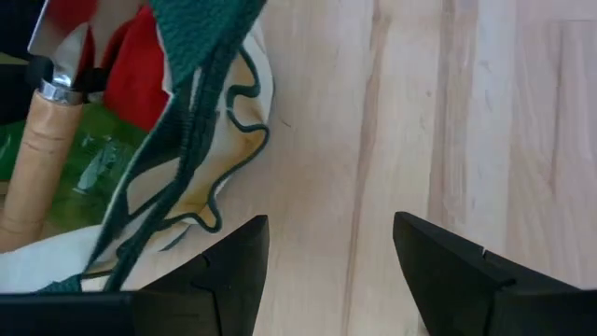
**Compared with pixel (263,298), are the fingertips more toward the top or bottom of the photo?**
top

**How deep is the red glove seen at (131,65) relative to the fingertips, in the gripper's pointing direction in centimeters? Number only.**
5.8

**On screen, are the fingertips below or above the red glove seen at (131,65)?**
below

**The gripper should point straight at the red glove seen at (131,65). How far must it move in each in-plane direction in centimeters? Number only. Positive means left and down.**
[+9.3, -5.4]

